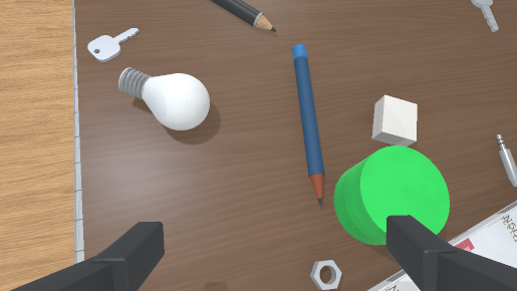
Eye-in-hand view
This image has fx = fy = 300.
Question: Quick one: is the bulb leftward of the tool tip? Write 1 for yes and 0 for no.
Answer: 1

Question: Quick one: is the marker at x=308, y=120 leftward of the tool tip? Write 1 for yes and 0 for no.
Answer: 0

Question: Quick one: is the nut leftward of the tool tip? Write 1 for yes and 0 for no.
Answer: 0

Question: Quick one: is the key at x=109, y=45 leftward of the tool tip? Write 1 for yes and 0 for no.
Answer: 1

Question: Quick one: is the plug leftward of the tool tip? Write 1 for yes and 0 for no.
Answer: 0

